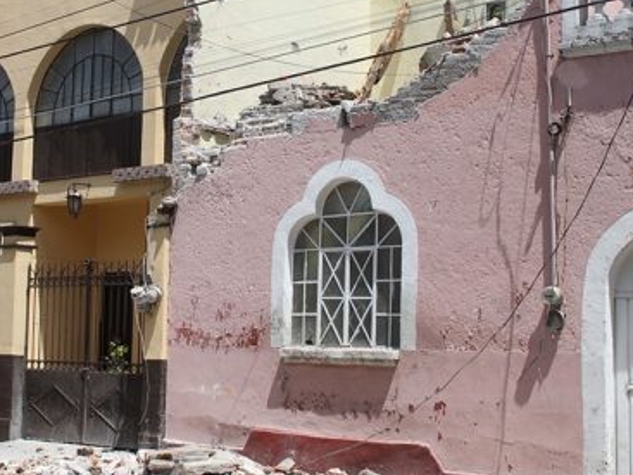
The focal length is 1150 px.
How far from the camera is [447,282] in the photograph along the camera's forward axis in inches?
476

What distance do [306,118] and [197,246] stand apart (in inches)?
88.7

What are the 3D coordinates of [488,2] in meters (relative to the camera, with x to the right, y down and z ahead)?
(2.78, -3.79, 18.82)

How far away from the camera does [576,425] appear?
36.2ft

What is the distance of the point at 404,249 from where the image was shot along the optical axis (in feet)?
40.9

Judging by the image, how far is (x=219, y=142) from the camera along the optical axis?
51.6 feet

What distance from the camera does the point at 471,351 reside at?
11.8m

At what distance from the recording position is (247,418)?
1374 centimetres

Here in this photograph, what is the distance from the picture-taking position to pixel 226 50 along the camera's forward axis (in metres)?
16.0

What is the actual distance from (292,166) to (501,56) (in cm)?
298

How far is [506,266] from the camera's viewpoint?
11.6 metres

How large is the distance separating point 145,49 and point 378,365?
698cm

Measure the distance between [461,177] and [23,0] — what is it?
984 centimetres

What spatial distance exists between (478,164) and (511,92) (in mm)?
801

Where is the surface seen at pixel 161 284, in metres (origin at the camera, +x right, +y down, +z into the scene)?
(-2.02, 0.61, 14.99)

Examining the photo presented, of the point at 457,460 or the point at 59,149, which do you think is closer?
the point at 457,460

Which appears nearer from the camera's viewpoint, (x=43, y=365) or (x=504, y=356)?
(x=504, y=356)

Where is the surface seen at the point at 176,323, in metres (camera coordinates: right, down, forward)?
(-1.78, 1.10, 14.65)

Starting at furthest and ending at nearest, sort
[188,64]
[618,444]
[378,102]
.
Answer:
[188,64] > [378,102] > [618,444]

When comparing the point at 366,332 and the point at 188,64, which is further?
the point at 188,64

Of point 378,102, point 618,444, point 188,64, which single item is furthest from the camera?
point 188,64

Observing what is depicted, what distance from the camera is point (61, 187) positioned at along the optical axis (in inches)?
703

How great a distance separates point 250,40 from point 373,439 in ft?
21.5
